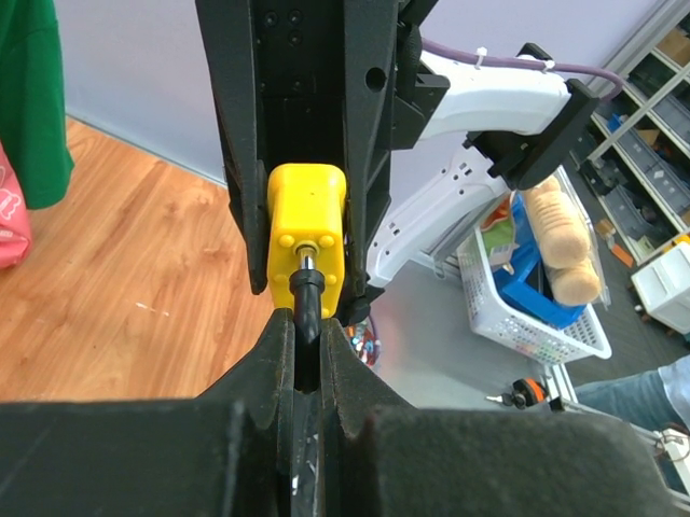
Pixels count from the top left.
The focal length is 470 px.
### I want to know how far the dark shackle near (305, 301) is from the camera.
13.4 centimeters from the camera.

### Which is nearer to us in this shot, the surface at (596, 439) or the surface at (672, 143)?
Looks like the surface at (596, 439).

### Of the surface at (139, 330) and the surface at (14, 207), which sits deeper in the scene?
It's the surface at (139, 330).

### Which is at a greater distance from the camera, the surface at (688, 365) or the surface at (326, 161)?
The surface at (688, 365) lies farther out.

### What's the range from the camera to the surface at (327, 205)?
Depth: 15.0 centimeters.

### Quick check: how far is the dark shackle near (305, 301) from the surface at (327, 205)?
Roughly 3.4 centimeters.

